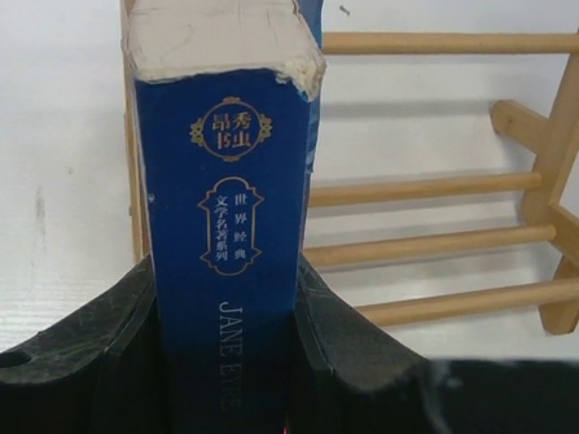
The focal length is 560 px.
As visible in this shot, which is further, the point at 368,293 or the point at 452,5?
the point at 452,5

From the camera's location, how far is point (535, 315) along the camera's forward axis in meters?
0.504

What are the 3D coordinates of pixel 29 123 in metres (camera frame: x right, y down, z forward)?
(-0.204, -0.073, 0.423)

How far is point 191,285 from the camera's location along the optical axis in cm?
9.2

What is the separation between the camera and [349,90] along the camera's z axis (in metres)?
0.508

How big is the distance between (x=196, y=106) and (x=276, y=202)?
0.020 m

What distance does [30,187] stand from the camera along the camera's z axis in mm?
413

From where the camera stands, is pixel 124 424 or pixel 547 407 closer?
pixel 547 407

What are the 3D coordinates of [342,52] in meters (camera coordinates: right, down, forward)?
(0.034, -0.109, 0.369)

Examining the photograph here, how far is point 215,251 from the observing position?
0.289 ft

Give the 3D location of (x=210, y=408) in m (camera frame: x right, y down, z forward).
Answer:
(-0.016, 0.038, 0.111)

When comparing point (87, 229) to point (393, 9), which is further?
point (393, 9)

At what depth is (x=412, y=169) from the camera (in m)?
0.507

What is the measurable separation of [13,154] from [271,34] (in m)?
0.399

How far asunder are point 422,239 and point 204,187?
0.383 m

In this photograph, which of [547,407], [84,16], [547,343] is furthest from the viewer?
[547,343]

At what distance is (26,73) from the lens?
0.432 metres

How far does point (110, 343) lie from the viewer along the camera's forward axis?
0.081 metres

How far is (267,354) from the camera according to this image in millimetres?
105

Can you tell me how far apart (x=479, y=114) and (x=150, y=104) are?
0.517 metres

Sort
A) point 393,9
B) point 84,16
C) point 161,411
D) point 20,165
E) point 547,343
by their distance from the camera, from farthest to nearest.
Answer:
point 393,9 → point 547,343 → point 84,16 → point 20,165 → point 161,411

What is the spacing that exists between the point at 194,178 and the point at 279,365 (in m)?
0.045

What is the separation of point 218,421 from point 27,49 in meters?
0.418
